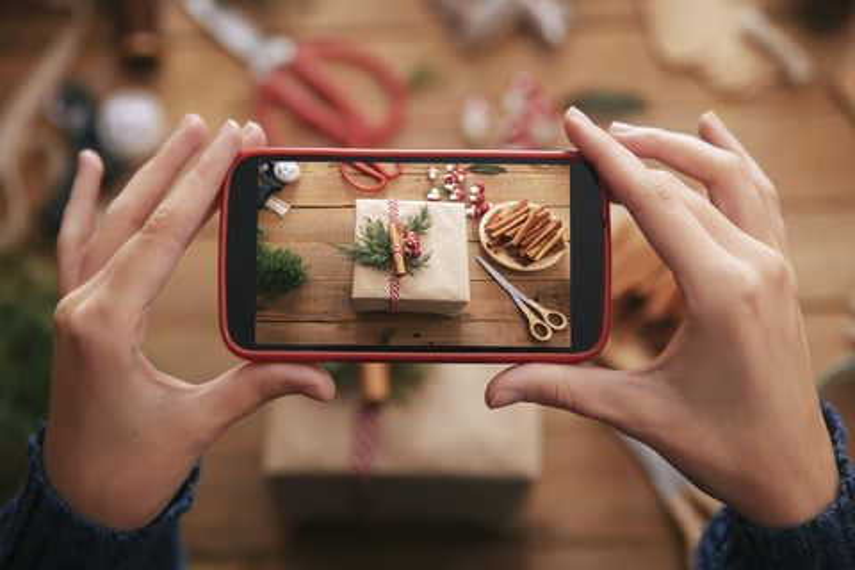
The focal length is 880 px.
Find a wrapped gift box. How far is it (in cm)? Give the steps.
Pixel: (408, 455)
Endpoints: (262, 462), (540, 447)
Apparent size = sqrt((540 - 262)**2 + (462 - 447)**2) = 278 px
Real size ~ 15.1 cm
Distance from the camera = focal length * real size / apparent size = 880 * 15.1 / 278 = 47.8 cm
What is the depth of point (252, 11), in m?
0.642
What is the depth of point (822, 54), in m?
0.626
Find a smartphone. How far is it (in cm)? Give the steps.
Pixel: (412, 255)
Endpoints: (219, 255), (608, 259)
Apparent size = sqrt((608 - 219)**2 + (259 - 255)**2) = 389 px
Real size ~ 15.2 cm
Distance from the camera = focal length * real size / apparent size = 880 * 15.2 / 389 = 34.4 cm
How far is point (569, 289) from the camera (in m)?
0.344
